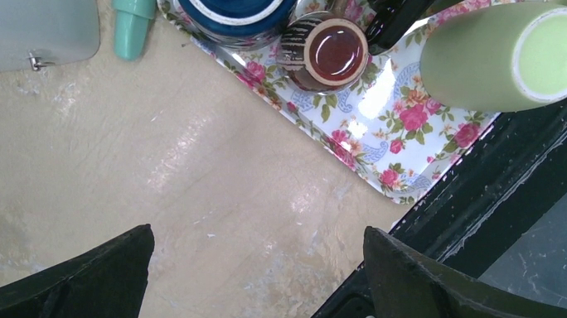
Operator: To close the gap between the dark blue mug seen at (239, 4) and the green mug seen at (510, 55) by moving only the dark blue mug seen at (239, 4), which way should the arm slide it in the image, right or left?
Robot: right
Operator: If the gripper were lined up over the dark blue mug seen at (239, 4) but meant to reach the green mug seen at (510, 55), which way should it shift in the image, right or left?
Robot: right
